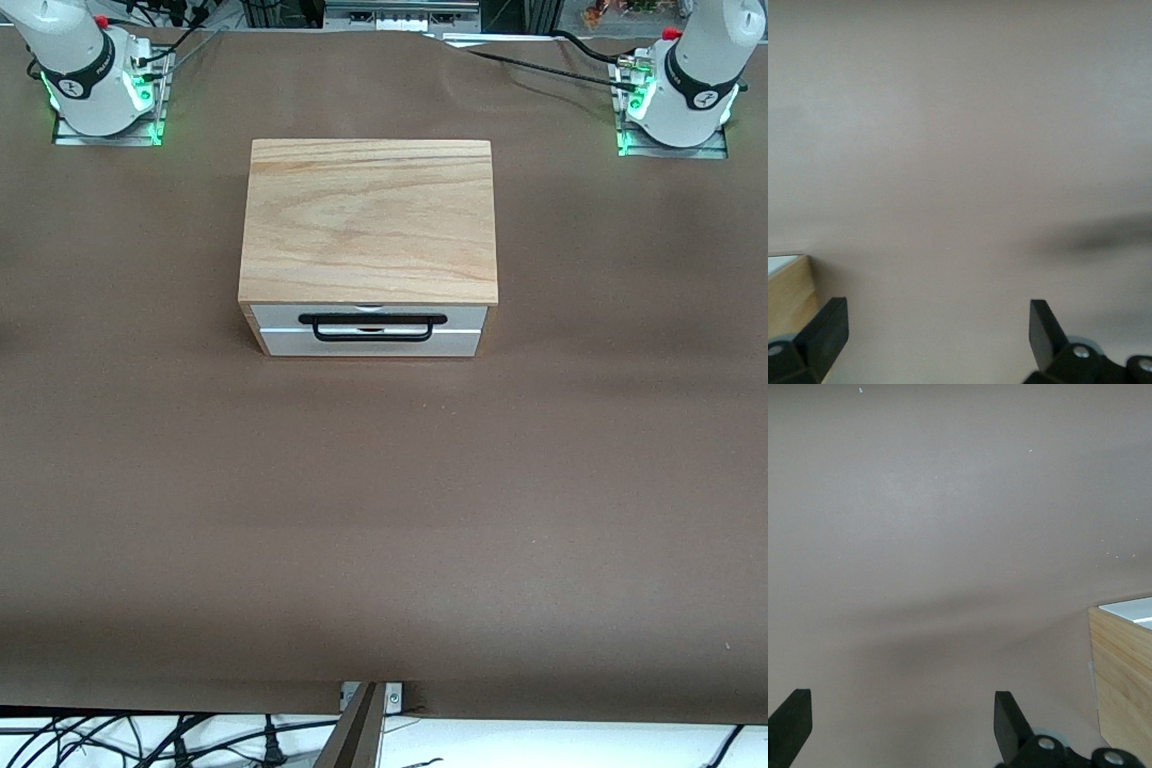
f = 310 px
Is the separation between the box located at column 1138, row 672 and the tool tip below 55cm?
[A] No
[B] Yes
[B]
